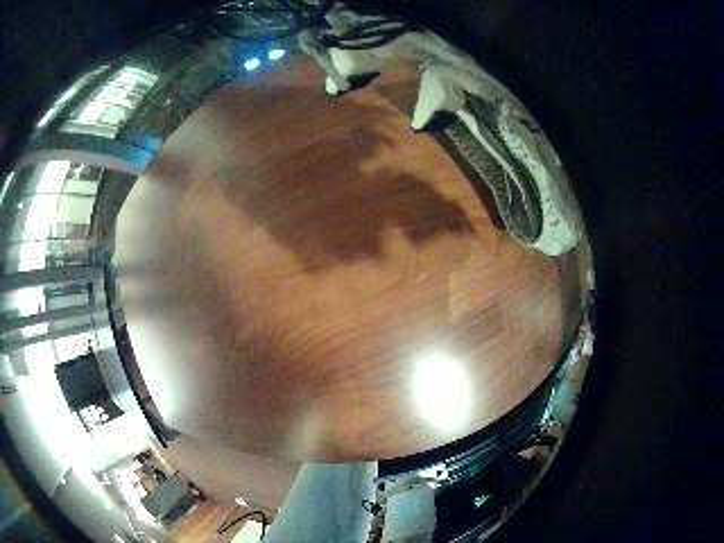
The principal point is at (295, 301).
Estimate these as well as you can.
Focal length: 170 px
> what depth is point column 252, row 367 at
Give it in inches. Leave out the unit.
6.7
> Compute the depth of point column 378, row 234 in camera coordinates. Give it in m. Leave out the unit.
0.115
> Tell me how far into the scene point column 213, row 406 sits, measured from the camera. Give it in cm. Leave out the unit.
20.5
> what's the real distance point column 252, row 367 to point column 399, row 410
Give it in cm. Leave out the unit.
15.1
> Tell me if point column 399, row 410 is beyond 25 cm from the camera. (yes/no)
No
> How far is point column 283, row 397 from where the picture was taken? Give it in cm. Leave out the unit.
16.0
